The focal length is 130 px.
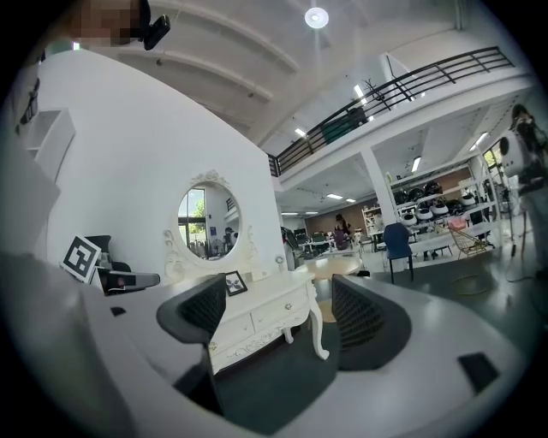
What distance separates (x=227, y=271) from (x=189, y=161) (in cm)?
86.7

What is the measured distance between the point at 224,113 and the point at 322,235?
6.609 m

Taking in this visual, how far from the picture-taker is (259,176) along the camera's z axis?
131.3 cm

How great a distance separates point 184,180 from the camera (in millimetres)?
782

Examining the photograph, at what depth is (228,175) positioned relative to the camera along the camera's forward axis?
41.15 inches

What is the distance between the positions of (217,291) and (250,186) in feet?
3.857

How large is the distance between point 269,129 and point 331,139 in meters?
2.270

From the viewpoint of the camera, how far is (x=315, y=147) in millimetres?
3169

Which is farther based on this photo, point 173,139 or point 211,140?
point 211,140

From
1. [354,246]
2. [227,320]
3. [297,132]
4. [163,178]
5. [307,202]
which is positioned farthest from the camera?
[307,202]

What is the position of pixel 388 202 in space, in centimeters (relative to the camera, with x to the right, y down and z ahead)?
(202.9, -20.9, 191.0)

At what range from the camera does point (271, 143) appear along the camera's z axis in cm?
451.4

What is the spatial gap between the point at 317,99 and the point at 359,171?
257.0cm

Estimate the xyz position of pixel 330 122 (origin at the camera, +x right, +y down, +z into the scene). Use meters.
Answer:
(1.441, -2.468, 2.913)

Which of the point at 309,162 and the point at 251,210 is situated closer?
the point at 251,210

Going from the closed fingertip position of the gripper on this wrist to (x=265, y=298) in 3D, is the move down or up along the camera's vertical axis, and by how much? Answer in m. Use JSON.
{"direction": "down", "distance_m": 0.349}

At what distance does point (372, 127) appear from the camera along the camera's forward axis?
1.949 metres

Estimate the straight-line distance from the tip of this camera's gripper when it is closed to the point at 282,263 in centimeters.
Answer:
88.9

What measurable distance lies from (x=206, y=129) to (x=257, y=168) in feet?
2.093

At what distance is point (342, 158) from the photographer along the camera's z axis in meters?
2.554

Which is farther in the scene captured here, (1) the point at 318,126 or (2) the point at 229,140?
(1) the point at 318,126

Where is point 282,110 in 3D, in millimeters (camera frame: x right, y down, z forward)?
(204, -3399, 3576)

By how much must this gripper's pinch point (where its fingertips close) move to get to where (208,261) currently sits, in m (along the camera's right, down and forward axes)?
(-0.443, 0.261, 0.657)

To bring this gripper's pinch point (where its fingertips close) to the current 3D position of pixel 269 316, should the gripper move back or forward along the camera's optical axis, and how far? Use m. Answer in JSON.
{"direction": "forward", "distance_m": 0.425}

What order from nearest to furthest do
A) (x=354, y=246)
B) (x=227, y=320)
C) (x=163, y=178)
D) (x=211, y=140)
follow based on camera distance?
(x=227, y=320)
(x=163, y=178)
(x=211, y=140)
(x=354, y=246)

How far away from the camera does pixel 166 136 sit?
729 millimetres

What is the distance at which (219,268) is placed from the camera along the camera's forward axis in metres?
0.797
